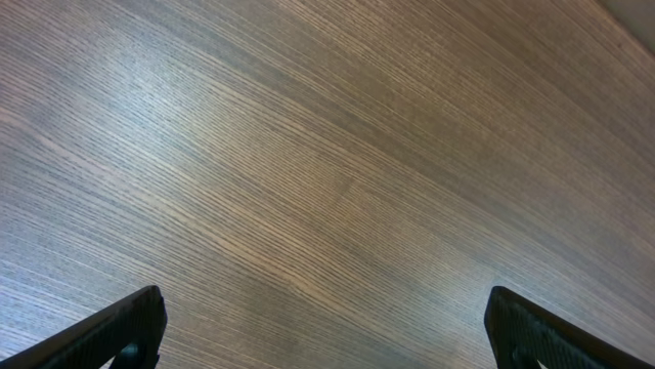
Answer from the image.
Q: Between the surface at x=231, y=251 and the surface at x=468, y=133, what's closest to the camera?
A: the surface at x=231, y=251
Q: Need to know the nearer one: the surface at x=255, y=136 or the surface at x=439, y=193.
A: the surface at x=255, y=136
Q: Is the gap between the camera and the surface at x=365, y=313 smaller than 160 millimetres? True or false?
A: false
Q: Could you estimate how far the surface at x=128, y=237 is from the camera?
A: roughly 231 millimetres
Q: distance from camera to the surface at x=186, y=114?
A: roughly 238 millimetres
